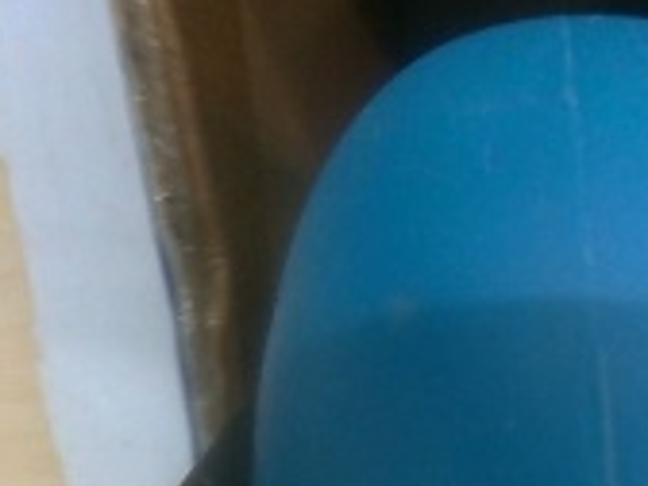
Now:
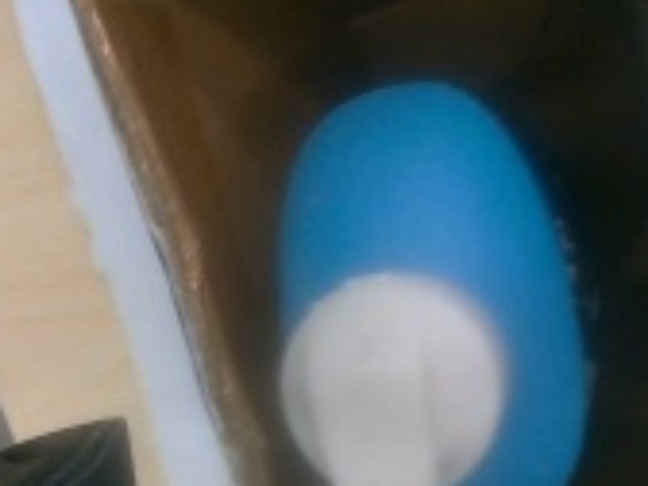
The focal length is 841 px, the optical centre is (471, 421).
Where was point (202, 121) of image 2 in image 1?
[247, 53]
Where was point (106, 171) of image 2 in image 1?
[22, 24]
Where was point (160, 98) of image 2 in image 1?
[201, 14]
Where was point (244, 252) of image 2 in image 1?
[275, 264]
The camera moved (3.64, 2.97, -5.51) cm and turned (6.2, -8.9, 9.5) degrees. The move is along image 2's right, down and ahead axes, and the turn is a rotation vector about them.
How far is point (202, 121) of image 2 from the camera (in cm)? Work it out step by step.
Same point in image 1: (247, 53)
Lens distortion: small
Without the rotation = (247, 53) rotated by (-6.2, 8.9, -9.5) degrees = (342, 195)
Parallax in x = 342 - 202 = 140 px
Pixels from centre = 342 - 471 = -129 px
Depth = (focal length * move right - pixels from centre * move ahead) / parallax = (841 * 3.64 - (-129) * (-5.51)) / 140 = (3061.24 - 710.79) / 140 = 2350.45 / 140 = 16.8 cm
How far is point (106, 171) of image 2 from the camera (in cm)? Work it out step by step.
Same point in image 1: (22, 24)
Lens distortion: small
Without the rotation = (22, 24) rotated by (-6.2, 8.9, -9.5) degrees = (146, 213)
Parallax in y = 213 - 171 = 42 px
Pixels from centre = 213 - 421 = -208 px
Depth = (focal length * move down - pixels from centre * move ahead) / parallax = (841 * 2.97 - (-208) * (-5.51)) / 42 = (2497.77 - 1146.08) / 42 = 1351.69 / 42 = 32.2 cm
